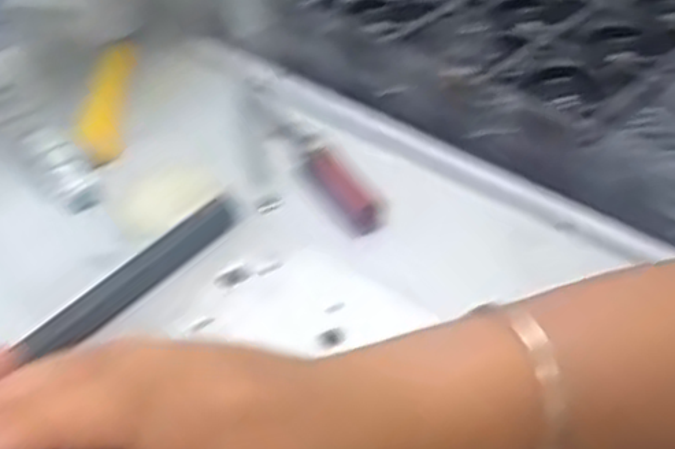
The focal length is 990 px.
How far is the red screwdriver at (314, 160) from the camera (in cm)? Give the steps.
Opposite edges: (248, 83), (372, 232)
True size across the line of sight ≈ 10.8 cm
Size in the image = √((372 - 248)² + (232 - 83)²) = 194 px
Distance from the camera = focal length · true size / size in the image = 990 · 10.8 / 194 = 55.1 cm
